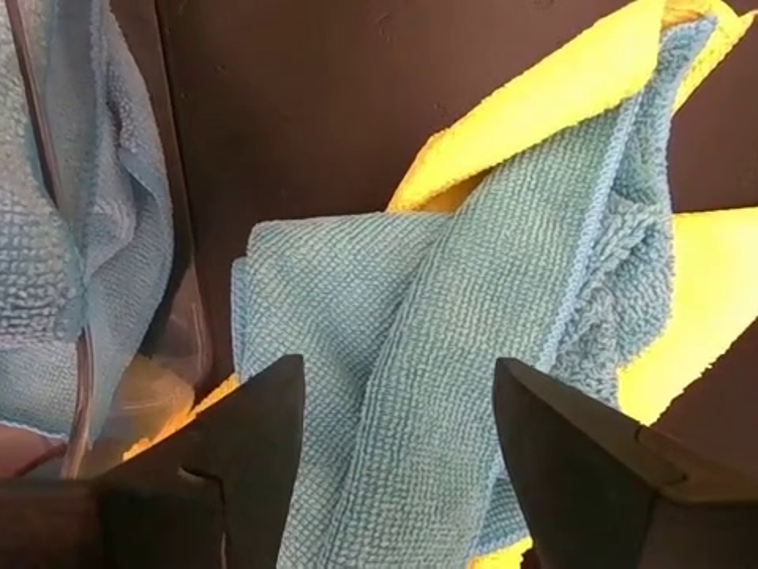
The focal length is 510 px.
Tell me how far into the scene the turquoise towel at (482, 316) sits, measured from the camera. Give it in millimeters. 131 mm
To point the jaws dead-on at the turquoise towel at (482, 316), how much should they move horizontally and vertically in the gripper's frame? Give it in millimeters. right by 22 mm and up by 3 mm
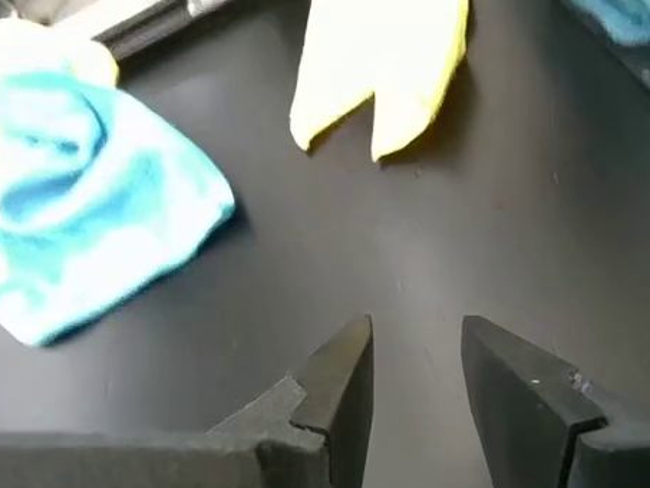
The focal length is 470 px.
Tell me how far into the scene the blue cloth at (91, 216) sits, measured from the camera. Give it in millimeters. 304 mm
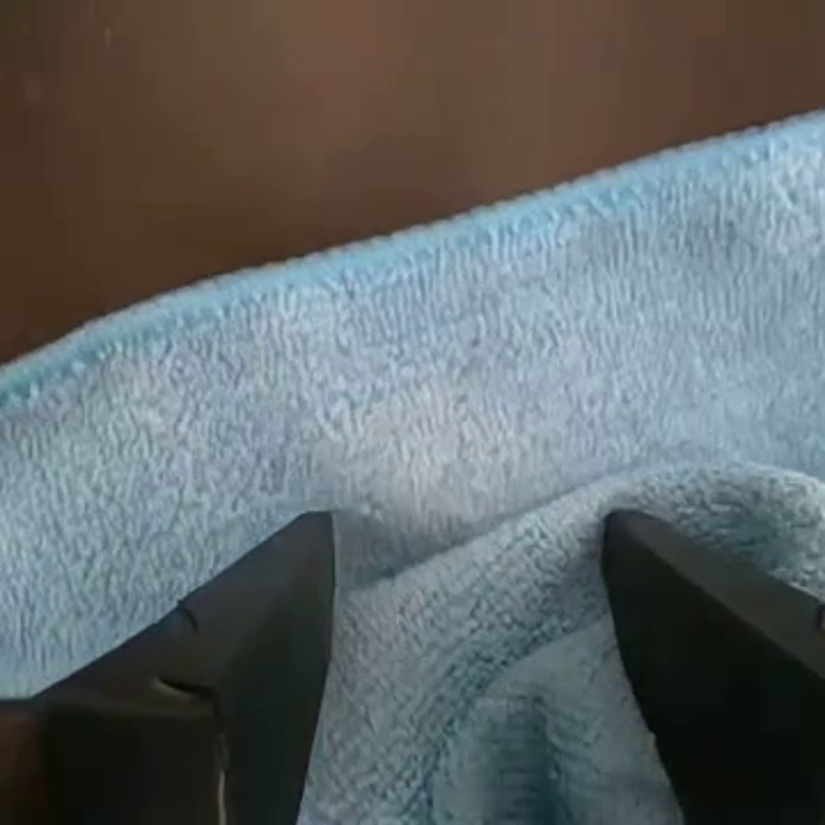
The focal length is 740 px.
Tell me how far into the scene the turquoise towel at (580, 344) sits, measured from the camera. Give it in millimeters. 111 mm
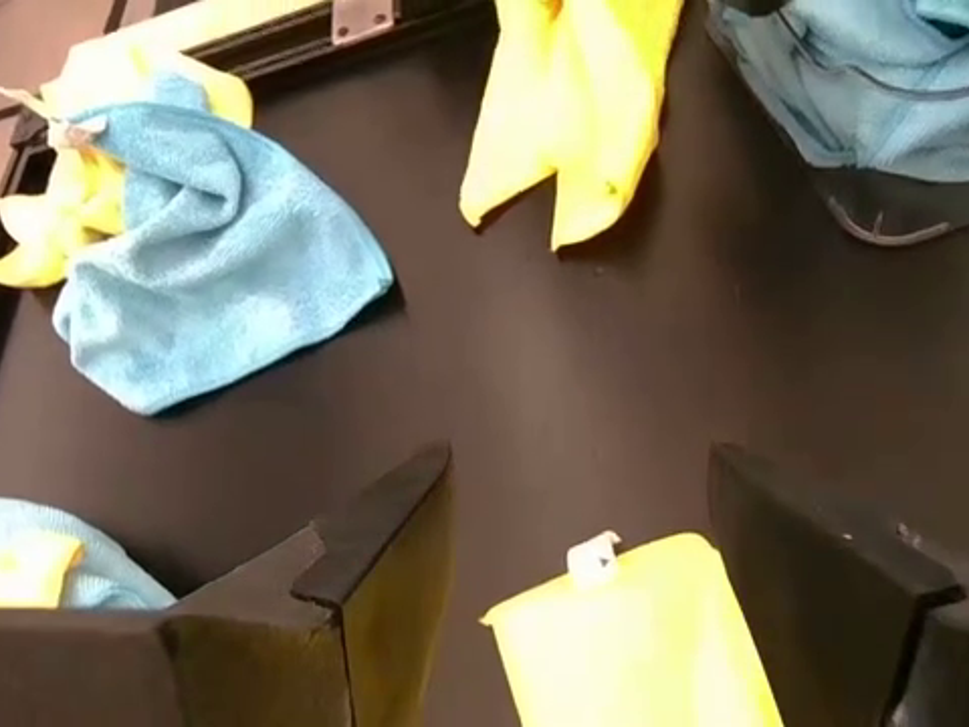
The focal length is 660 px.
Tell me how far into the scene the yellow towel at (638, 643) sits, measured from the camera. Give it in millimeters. 262 mm
